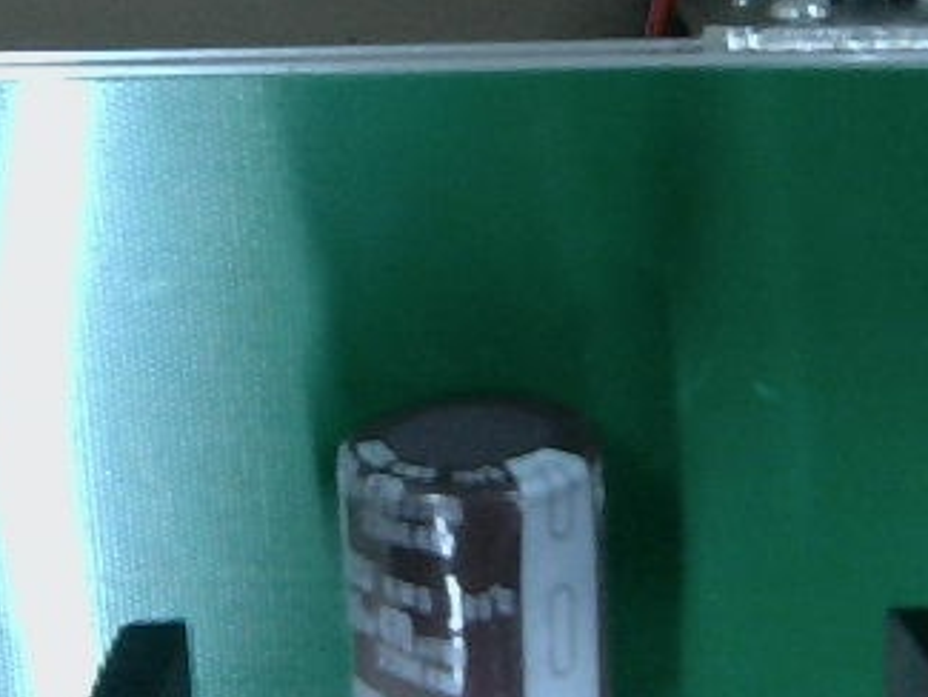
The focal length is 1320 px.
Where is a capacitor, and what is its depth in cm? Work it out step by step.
Pixel: (472, 498)
Edge pixels: (353, 633), (602, 626)
Span in the image = sqrt((602 - 353)^2 + (633 - 626)^2) = 249 px
Real span ≈ 3.0 cm
Depth = focal length * real span / span in the image = 1320 * 3.0 / 249 = 15.9 cm
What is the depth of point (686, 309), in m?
0.163
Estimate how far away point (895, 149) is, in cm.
15.7
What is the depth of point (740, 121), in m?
0.158
